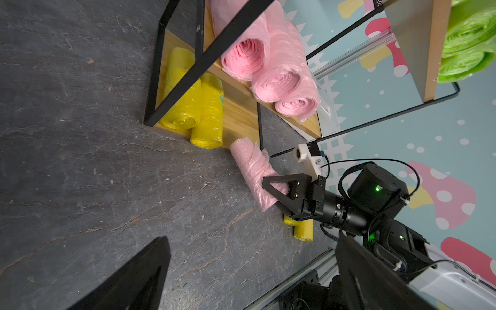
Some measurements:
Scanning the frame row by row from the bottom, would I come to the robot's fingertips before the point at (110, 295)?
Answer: No.
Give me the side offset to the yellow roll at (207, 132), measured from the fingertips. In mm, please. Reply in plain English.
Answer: Lining my fingers up with the yellow roll at (207, 132) takes a sideways move of 73 millimeters to the left.
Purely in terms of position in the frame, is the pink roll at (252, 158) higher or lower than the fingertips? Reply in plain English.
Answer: The pink roll at (252, 158) is higher in the frame.
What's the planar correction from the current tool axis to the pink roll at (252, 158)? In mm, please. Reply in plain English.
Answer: The sideways and vertical offset from the gripper's axis to the pink roll at (252, 158) is 4 millimeters to the right and 71 millimeters down.
